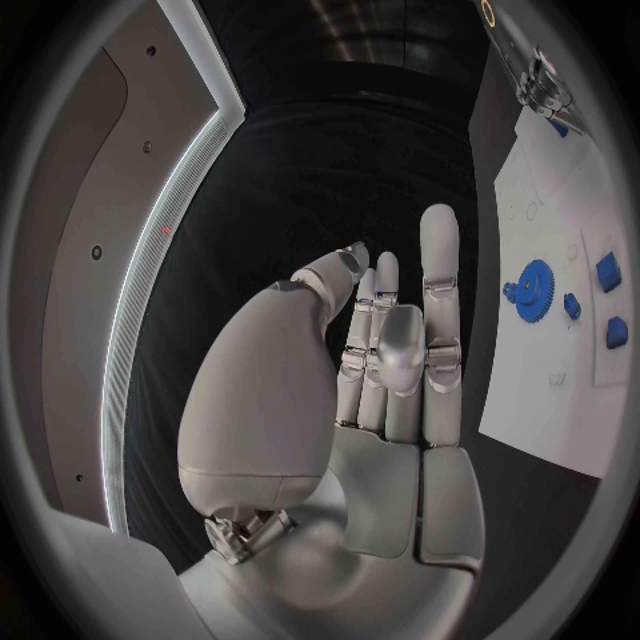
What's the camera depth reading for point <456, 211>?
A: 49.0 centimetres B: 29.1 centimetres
A
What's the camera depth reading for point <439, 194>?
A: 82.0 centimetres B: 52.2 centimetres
B
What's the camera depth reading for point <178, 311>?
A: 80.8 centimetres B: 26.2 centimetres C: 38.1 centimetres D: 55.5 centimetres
A
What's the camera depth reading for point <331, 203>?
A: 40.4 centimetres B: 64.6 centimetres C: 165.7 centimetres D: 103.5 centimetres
B
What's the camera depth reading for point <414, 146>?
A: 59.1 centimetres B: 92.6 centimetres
A
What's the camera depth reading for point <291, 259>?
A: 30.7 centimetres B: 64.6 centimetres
B
